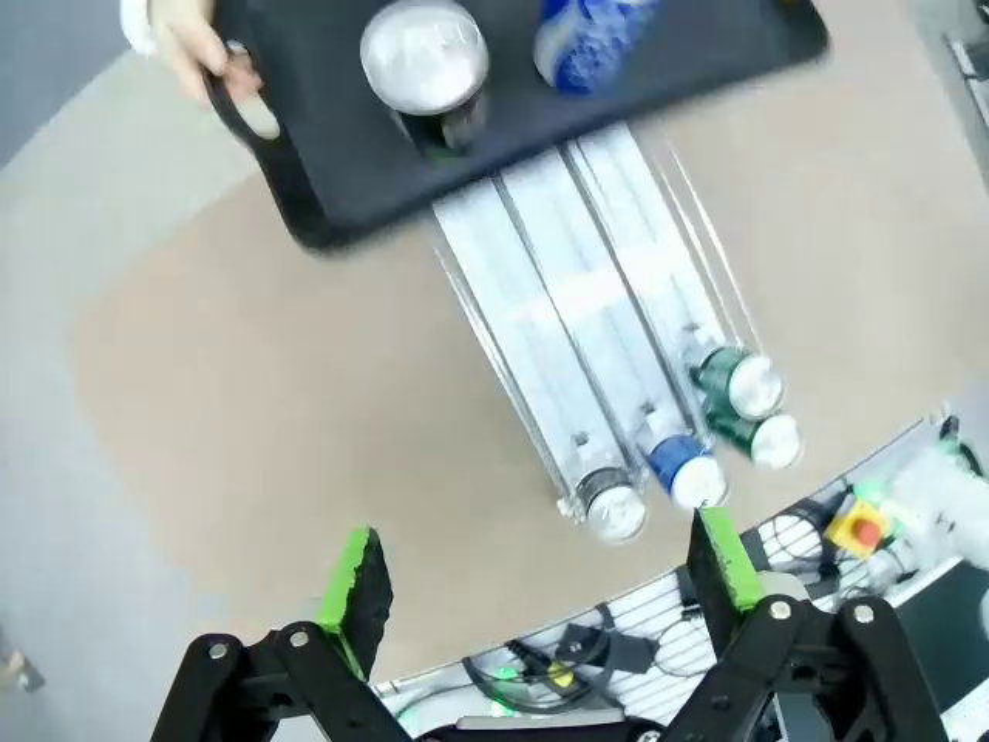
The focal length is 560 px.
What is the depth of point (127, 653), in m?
1.109
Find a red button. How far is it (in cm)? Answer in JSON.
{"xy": [867, 532], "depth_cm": 63.1}
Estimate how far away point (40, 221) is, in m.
0.640
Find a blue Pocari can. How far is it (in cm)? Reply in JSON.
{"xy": [685, 467], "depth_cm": 42.7}
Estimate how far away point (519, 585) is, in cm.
59.8
